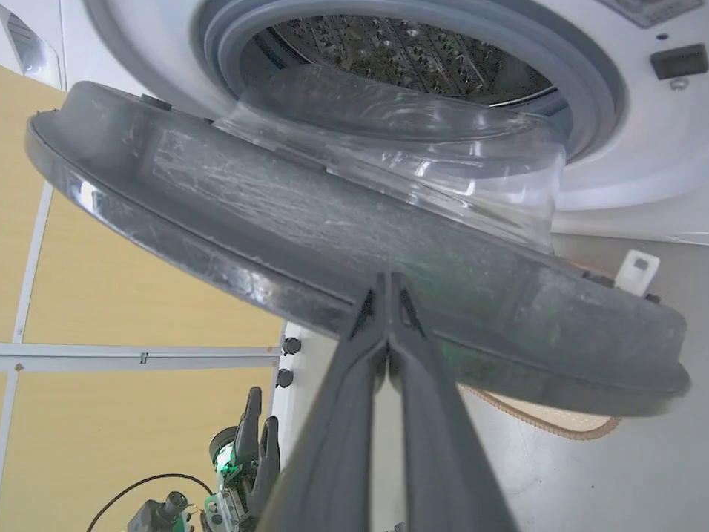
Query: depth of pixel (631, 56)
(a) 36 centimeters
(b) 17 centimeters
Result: b
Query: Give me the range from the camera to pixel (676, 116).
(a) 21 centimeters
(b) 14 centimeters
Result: a
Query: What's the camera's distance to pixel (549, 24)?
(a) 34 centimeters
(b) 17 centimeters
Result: b
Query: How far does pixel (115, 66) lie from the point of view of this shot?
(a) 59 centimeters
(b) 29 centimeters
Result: b
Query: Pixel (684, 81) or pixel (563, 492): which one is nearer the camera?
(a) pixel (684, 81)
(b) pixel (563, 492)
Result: a
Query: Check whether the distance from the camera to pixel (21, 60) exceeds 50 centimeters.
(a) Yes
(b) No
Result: b
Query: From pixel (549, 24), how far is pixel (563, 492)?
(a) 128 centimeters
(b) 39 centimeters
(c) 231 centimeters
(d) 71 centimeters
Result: d
